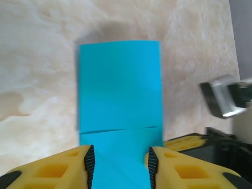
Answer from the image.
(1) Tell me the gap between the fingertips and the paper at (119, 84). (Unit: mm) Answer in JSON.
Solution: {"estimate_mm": 105}
